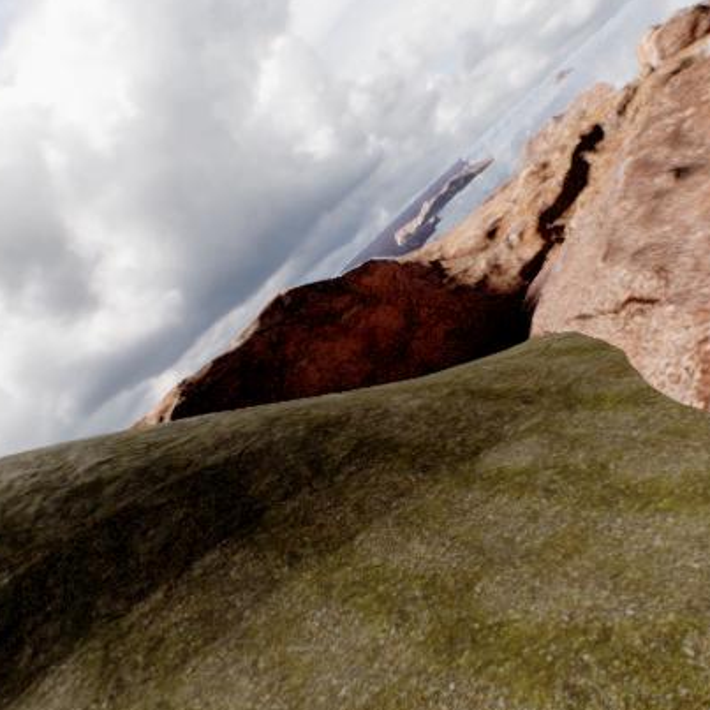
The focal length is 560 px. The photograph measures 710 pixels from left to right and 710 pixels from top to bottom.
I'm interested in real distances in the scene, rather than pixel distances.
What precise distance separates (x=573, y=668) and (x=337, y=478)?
7.16 m

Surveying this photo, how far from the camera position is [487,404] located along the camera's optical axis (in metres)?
13.4

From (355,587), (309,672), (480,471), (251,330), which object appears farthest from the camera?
(251,330)

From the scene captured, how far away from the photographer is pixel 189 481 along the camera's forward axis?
12918mm

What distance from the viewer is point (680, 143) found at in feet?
71.4

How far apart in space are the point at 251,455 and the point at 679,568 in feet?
31.9

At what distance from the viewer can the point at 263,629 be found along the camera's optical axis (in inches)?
344

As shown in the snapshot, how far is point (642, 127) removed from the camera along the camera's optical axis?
26.9 m

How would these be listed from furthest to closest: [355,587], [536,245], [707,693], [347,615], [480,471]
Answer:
1. [536,245]
2. [480,471]
3. [355,587]
4. [347,615]
5. [707,693]

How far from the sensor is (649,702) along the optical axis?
14.5ft

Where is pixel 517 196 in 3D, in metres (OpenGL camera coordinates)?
(13.90, 13.42, -46.73)

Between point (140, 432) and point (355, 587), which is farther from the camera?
point (140, 432)

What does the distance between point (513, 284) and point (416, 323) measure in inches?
294

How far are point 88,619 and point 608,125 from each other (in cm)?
4800

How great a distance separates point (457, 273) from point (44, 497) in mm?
30902

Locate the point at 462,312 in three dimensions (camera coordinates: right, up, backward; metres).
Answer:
(6.04, 2.33, -30.61)

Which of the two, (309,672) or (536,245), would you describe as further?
(536,245)

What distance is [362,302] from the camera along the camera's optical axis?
98.8 ft

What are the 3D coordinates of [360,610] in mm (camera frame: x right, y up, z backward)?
(115, -3695, -8168)

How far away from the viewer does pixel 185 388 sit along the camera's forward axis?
961 inches

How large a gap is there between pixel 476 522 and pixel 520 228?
32615 mm

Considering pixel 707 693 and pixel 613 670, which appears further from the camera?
pixel 613 670

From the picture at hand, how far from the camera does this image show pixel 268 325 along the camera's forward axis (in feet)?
91.7
